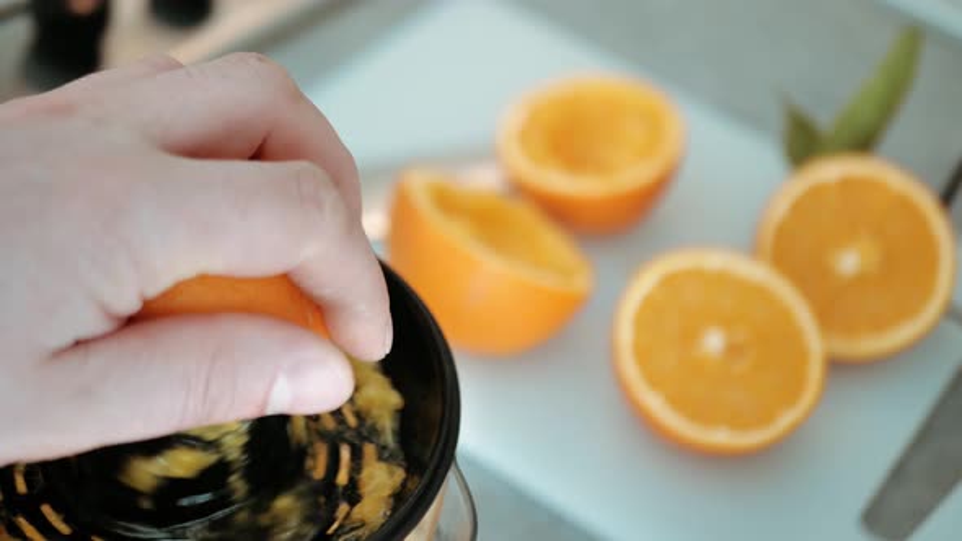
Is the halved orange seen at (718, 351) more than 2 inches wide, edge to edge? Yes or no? yes
